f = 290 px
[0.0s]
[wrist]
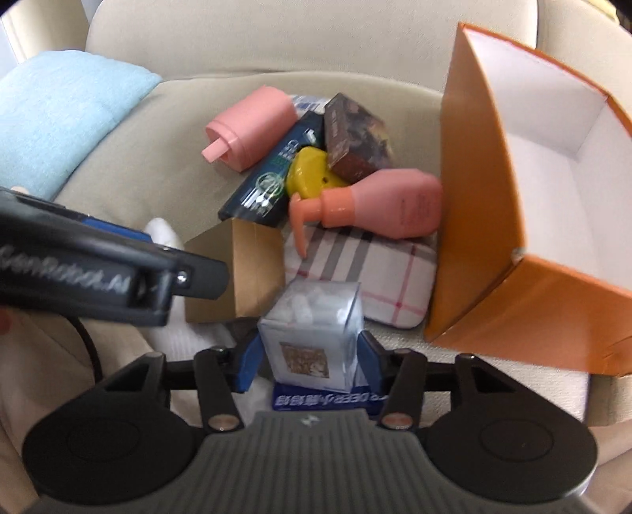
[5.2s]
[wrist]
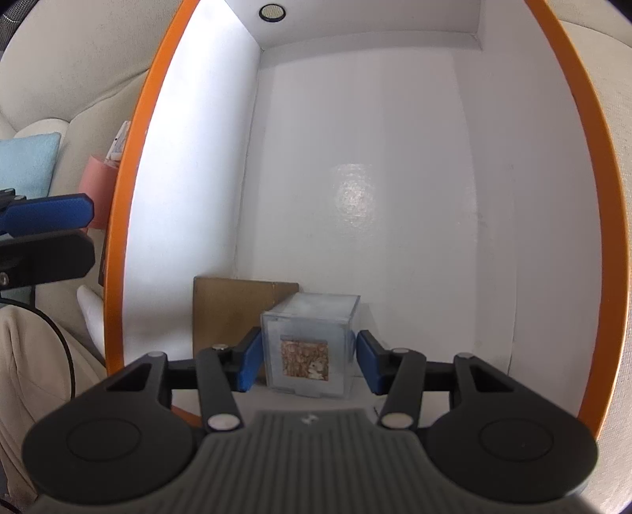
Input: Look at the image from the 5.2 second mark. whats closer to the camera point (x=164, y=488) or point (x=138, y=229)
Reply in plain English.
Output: Point (x=164, y=488), I think.
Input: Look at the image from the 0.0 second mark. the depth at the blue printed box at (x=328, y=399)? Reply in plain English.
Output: I'd say 5 inches.
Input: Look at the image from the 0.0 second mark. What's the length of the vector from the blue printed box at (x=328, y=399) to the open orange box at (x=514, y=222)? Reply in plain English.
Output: I get 5 inches.
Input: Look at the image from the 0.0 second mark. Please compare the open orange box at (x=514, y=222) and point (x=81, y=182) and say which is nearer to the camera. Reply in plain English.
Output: It looks like the open orange box at (x=514, y=222) is nearer.
